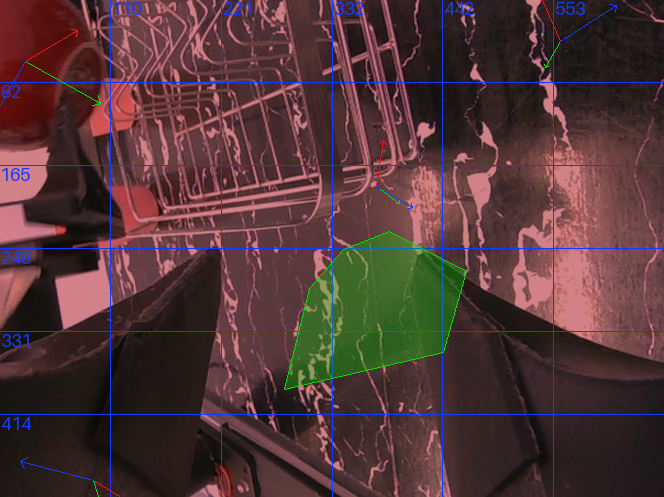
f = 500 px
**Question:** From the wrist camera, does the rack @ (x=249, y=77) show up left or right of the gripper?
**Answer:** left

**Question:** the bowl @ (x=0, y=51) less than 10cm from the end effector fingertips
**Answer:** no

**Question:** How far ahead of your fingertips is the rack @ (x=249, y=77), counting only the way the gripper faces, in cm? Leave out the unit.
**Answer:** 26.6

